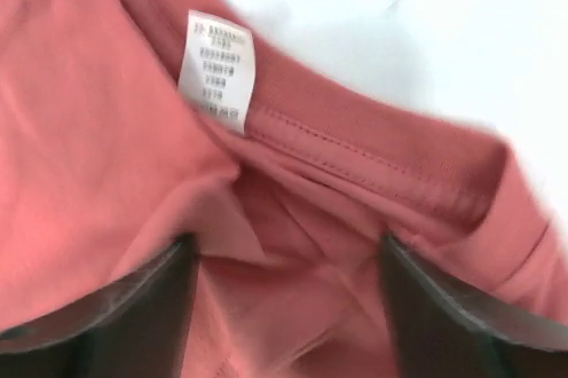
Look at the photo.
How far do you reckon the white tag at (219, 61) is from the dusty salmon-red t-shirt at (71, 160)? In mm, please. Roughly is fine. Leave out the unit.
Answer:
62
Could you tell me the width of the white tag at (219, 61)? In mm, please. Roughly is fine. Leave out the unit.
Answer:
24
